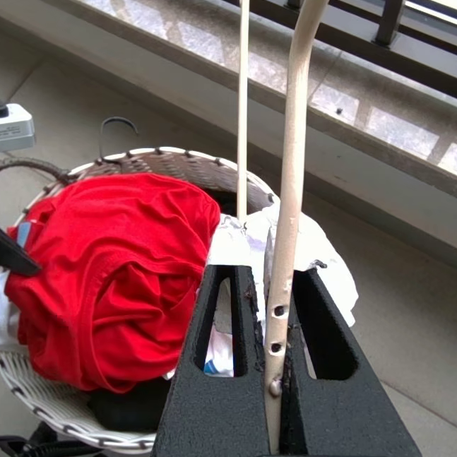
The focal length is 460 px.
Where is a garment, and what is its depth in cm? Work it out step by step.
Pixel: (119, 239)
Edge pixels: (74, 385), (135, 173)
Apparent span = √((135 − 74)² + (385 − 173)²) = 221 px
True span ≈ 22.7 cm
Distance = focal length × true span / apparent span = 460 × 22.7 / 221 = 47.2 cm
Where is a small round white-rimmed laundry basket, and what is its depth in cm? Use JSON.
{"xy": [54, 400], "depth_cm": 52.8}
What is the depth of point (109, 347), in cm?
43.9
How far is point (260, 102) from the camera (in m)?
0.671
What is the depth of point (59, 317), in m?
0.405
